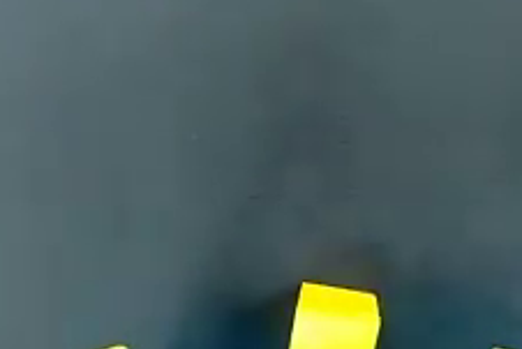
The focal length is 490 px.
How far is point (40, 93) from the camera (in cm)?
19.4
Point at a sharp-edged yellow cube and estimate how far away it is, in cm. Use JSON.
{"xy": [338, 320], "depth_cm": 16.8}
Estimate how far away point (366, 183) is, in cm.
18.8
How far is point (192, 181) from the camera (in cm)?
19.3
